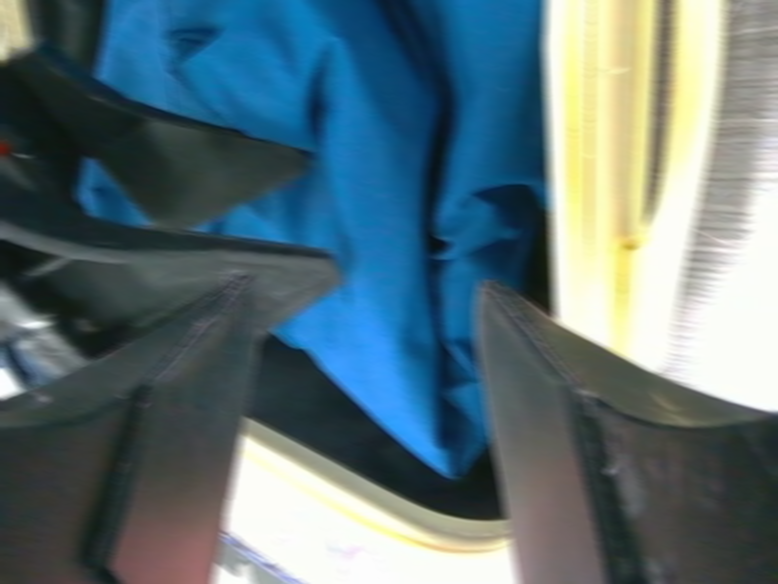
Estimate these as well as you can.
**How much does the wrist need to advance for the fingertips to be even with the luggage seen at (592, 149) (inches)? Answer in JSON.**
{"answer_in": 1.8}

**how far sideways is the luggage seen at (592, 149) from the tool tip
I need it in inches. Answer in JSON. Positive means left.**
{"left_in": -2.5}

